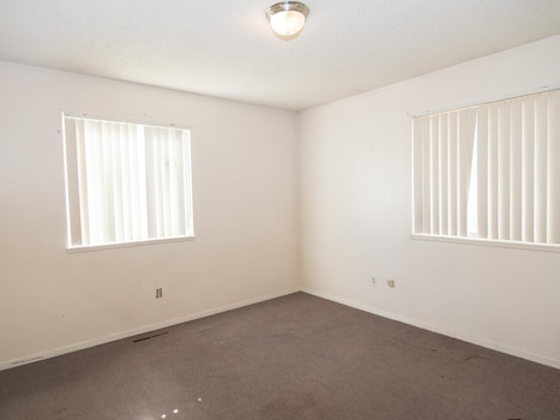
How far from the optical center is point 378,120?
395 cm

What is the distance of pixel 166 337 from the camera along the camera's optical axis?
133 inches

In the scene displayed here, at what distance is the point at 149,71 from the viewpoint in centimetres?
310

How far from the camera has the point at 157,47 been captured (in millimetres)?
2598

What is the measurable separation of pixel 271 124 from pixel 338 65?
5.33ft

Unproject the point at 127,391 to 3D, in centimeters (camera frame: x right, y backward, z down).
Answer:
(-113, -245, 134)

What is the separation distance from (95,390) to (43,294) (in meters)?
1.05

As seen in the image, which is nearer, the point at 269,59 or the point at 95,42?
the point at 95,42

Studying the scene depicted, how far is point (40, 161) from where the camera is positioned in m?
2.87

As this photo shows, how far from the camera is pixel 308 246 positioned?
489 cm

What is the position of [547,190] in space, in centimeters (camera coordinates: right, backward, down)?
(212, -286, -16)

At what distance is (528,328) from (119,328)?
12.2ft

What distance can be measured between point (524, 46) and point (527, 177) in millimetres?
1053

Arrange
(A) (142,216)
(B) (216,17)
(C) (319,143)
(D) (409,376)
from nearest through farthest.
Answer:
(B) (216,17) < (D) (409,376) < (A) (142,216) < (C) (319,143)

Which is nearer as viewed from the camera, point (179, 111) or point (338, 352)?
point (338, 352)

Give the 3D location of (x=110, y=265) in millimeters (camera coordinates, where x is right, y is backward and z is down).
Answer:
(-1691, -3296, 554)

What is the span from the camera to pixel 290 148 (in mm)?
4872

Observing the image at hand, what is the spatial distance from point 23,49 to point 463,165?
3891mm

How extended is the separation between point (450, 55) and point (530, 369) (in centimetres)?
264

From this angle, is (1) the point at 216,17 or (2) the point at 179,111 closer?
(1) the point at 216,17

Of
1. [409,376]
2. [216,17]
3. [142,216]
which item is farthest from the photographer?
[142,216]

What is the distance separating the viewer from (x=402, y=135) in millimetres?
3749

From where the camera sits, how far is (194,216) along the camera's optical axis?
3.91 meters
